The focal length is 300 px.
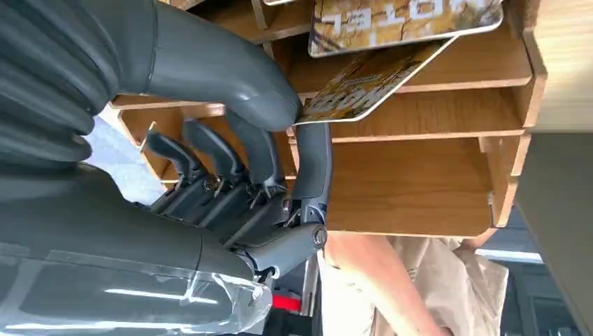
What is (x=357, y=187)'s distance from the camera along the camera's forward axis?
0.185 meters

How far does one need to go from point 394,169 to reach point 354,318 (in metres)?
0.423

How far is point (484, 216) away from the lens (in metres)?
0.155

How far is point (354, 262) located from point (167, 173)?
0.358 metres

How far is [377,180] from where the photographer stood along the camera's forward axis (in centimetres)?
18.3

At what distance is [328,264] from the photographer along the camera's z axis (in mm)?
523

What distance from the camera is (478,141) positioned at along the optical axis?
178 millimetres

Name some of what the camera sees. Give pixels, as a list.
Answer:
- card [370, 87]

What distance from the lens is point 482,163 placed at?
6.77 inches

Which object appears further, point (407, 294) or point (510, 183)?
point (407, 294)

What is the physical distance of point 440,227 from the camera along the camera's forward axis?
0.522 ft

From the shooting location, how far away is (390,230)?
0.545ft

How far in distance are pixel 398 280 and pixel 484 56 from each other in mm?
437

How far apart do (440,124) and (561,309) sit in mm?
3816

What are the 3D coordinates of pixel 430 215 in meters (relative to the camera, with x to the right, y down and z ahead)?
(0.073, 0.024, 0.164)

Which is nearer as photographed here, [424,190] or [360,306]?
[424,190]

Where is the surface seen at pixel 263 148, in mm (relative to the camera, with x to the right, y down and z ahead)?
(-15, -10, 134)

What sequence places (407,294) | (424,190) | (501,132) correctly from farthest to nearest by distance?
1. (407,294)
2. (424,190)
3. (501,132)
